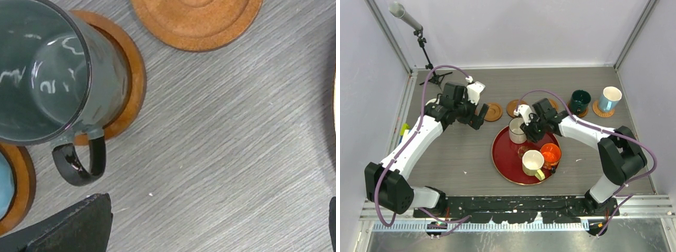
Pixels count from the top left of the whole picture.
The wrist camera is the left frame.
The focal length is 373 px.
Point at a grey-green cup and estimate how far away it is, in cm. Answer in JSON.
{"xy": [24, 65], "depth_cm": 28.5}
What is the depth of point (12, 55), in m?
0.268
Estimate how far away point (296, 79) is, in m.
0.305
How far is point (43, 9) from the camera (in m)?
0.227
